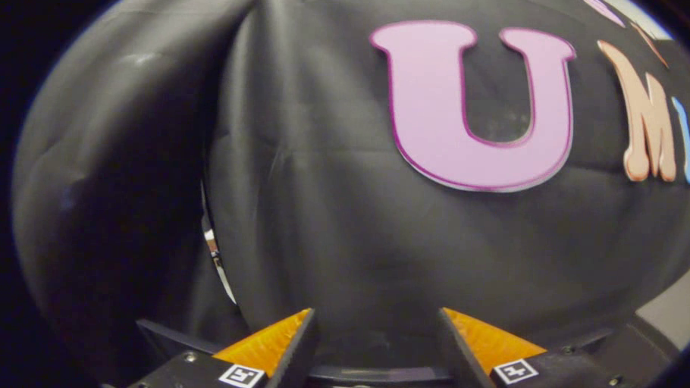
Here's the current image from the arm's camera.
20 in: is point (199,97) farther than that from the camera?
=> No.
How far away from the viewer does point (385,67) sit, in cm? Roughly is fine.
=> Point (385,67) sits about 32 cm away.
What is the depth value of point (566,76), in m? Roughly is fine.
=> Depth: 0.21 m.
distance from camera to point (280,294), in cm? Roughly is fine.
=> Estimated at 30 cm.
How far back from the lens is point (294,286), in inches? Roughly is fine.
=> Around 14 in.
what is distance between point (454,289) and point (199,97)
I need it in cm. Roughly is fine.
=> Just about 47 cm.
